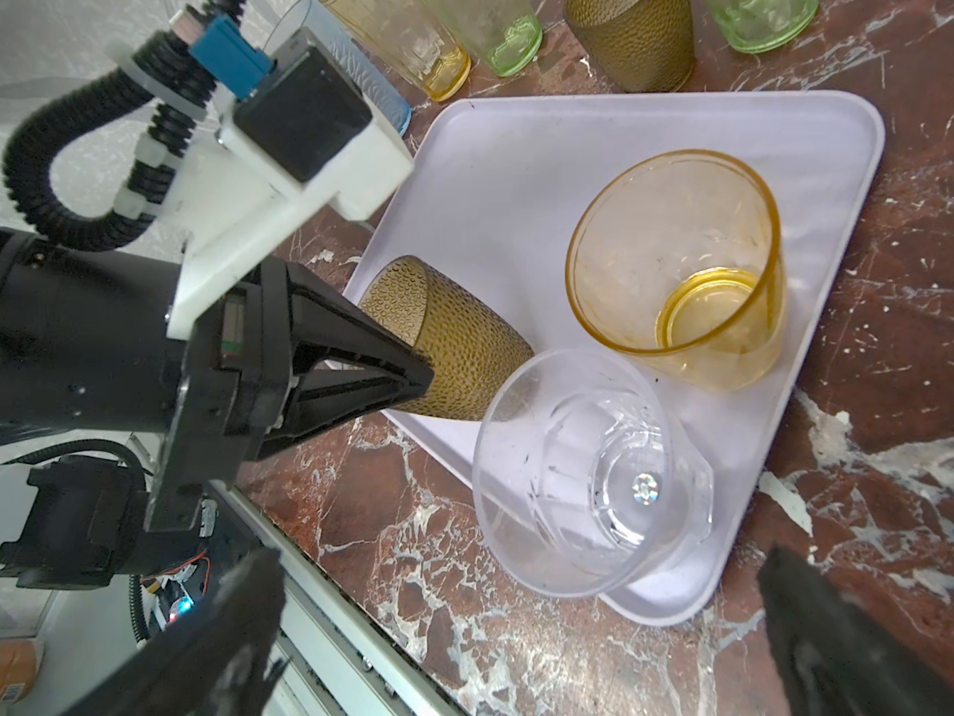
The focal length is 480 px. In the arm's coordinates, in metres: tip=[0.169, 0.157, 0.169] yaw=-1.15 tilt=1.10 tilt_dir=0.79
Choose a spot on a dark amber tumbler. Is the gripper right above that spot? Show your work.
Dark amber tumbler: pixel (477, 348)
Spot straight below the gripper: (736, 582)
Error right in the picture ≈ -0.093 m
Error up in the picture ≈ 0.102 m
Picture right, in the arm's axes = (cos(yaw), sin(yaw)) = (cos(-1.15), sin(-1.15)) = (0.408, -0.913)
Picture up, in the arm's axes = (-sin(yaw), cos(yaw)) = (0.913, 0.408)
Move = error right × picture right + error up × picture up = -0.093 × (0.408, -0.913) + 0.102 × (0.913, 0.408) = (0.055, 0.127) m
Goal = tip + move = (0.169, 0.157) + (0.055, 0.127) = (0.224, 0.284) m
Distance to move = √(0.055² + 0.127²) = 0.138 m
Lined up (within 0.02 m)? 0.138 ≥ 0.02, so no
